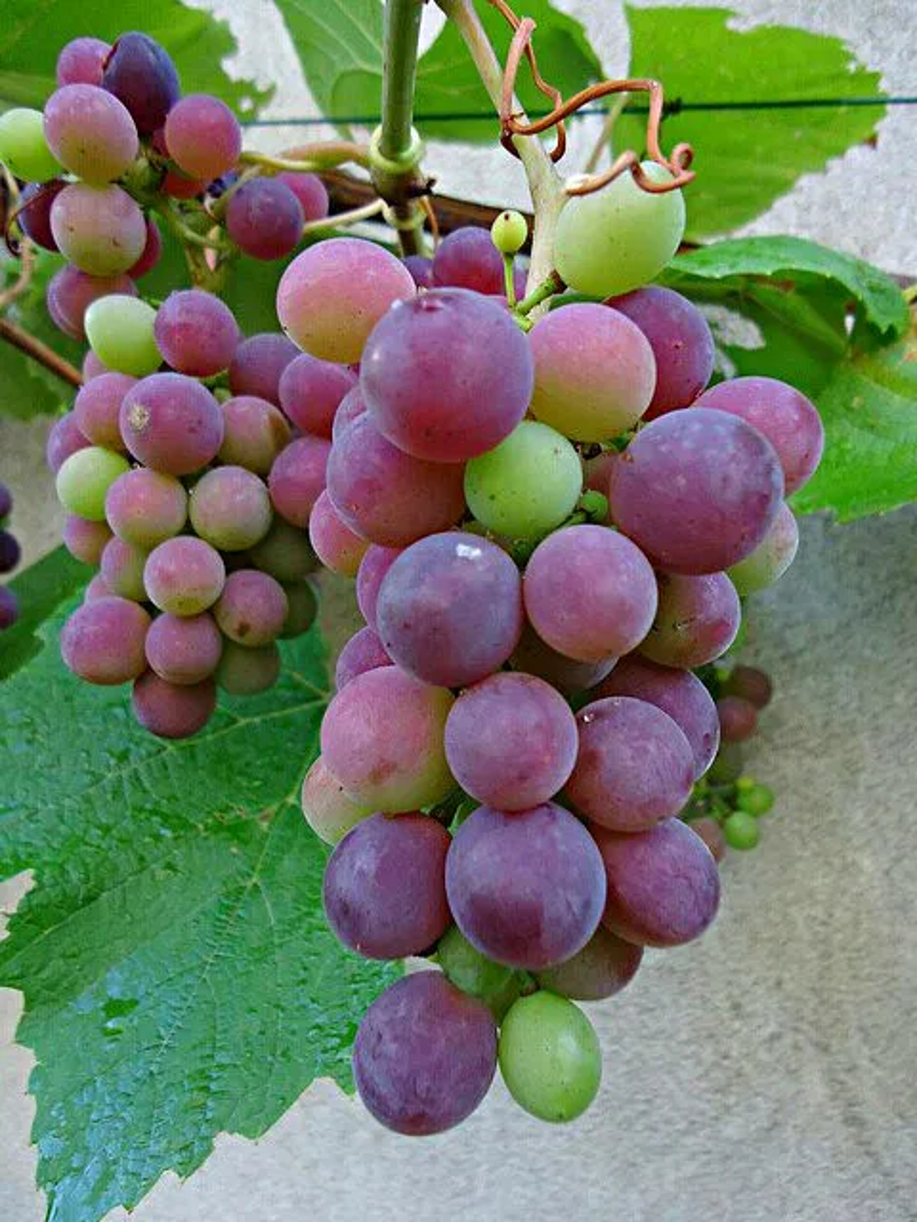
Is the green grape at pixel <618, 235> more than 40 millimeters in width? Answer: nope
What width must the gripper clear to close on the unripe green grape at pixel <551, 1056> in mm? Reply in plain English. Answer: My estimate is 13 millimeters.
